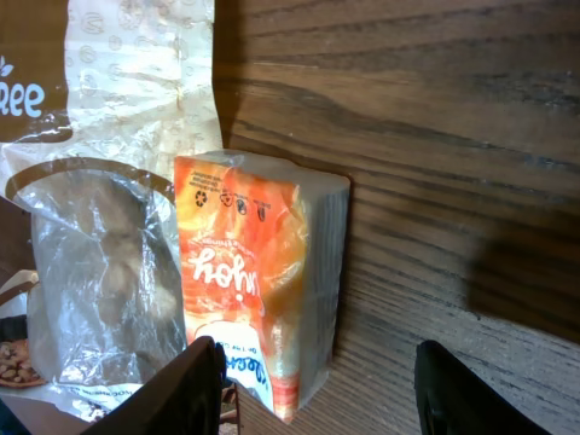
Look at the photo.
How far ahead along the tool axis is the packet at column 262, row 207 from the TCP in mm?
approx. 21 mm
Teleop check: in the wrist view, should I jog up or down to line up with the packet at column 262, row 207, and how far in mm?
up 31 mm
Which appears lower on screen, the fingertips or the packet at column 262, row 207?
the fingertips
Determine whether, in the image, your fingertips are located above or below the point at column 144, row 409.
above
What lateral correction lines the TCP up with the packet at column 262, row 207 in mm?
left 17 mm
